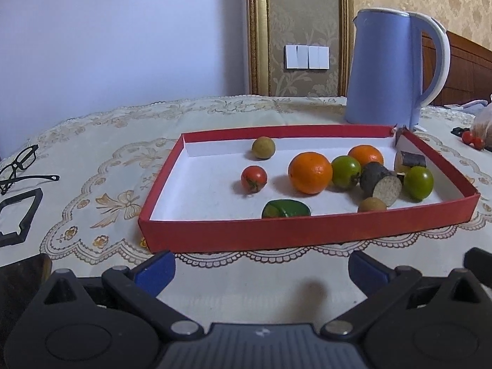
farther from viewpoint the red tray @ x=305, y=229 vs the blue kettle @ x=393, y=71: The blue kettle.
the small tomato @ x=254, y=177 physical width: 1.0 inches.
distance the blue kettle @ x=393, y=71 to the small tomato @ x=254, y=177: 12.7 inches.
